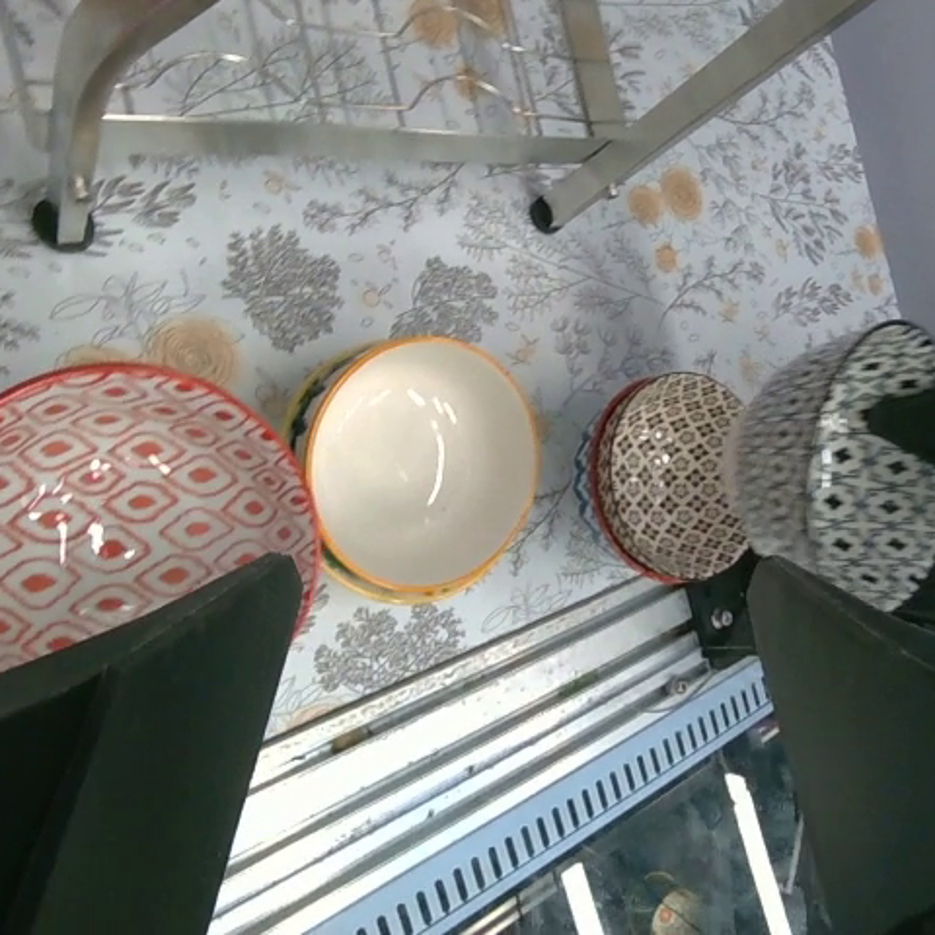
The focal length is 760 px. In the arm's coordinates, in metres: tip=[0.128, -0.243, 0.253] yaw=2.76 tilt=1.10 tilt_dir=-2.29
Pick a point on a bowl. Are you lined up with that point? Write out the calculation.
Bowl: at (421, 448)
Going straight down, the gripper lands at: (238, 572)
Offset right in the image ≈ 0.072 m
Offset up in the image ≈ 0.060 m
Image right, in the arm's axes = (cos(yaw), sin(yaw)) = (cos(2.76), sin(2.76)) = (-0.928, 0.372)
Image up, in the arm's axes = (-sin(yaw), cos(yaw)) = (-0.372, -0.928)
Move = offset right × image right + offset up × image up = 0.072 × (-0.928, 0.372) + 0.060 × (-0.372, -0.928) = (-0.089, -0.029) m
Target = tip + move = (0.128, -0.243) + (-0.089, -0.029) = (0.039, -0.272) m
Length of the move = √((-0.089)² + (-0.029)²) = 0.094 m
Lined up (within 0.02 m)? 0.094 ≥ 0.02, so no
